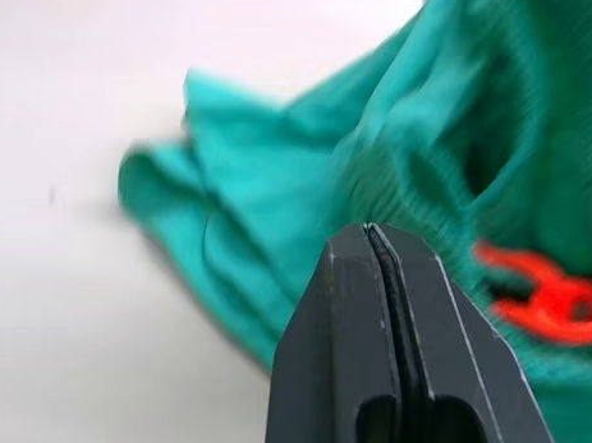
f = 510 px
Tell me: point (188, 284) or point (586, 341), which is nearer the camera? Answer in a sentence.
Point (586, 341) sits closer.
Where along the depth axis is point (280, 280), counting from the camera? Tell me briefly.
6.3 in, roughly.
Which lies at a shorter distance from the camera: point (535, 60) or point (431, 318)? Answer in a sentence.
I'd say point (431, 318).
Is it more than 1 in from the camera to point (361, 317)? True or false?
True
Distance from point (280, 280) to point (535, 60)? Tell me briefly.
Around 4.1 in, point to point.
Compute the depth of point (234, 356) in camera coordinates. Tell me briefly.
Maybe 5.9 in.
I'd like to know the distance between point (361, 317) and point (431, 318). Tell me briefly.
Roughly 0.4 in.
